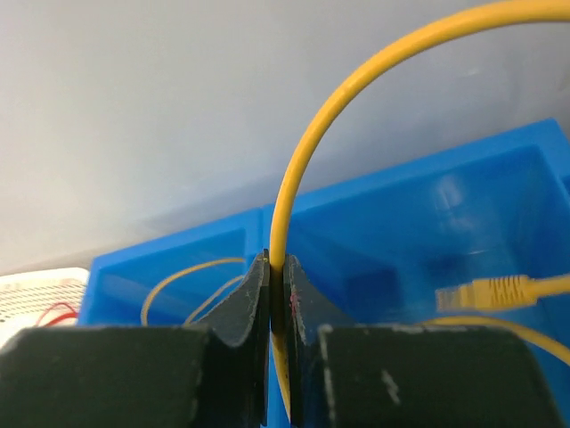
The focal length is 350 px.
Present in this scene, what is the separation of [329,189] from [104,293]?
187 millimetres

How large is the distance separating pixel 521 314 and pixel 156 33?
26.3 centimetres

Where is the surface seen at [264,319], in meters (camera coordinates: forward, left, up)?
(0.089, 0.005, -0.027)

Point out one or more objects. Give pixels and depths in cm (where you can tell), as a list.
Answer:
- blue bin (481, 178): 17.0 cm
- yellow plug (485, 292)

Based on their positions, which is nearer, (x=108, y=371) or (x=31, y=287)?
(x=108, y=371)

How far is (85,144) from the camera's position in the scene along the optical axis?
0.222m

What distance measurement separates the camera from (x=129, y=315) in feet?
0.898

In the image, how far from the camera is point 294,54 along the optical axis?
17.3cm

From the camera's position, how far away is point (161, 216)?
29.8 cm

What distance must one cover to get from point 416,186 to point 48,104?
8.18 inches

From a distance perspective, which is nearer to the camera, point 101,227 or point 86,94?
point 86,94

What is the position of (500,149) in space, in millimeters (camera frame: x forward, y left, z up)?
(160, -100, 30)

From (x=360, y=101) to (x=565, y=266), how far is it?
128 mm

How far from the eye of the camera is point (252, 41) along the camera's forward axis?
16.7cm

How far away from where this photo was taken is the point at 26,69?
0.176 m

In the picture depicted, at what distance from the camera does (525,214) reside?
18.2cm

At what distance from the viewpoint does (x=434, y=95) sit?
7.75 inches

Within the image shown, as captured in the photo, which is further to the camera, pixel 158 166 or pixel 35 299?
pixel 35 299
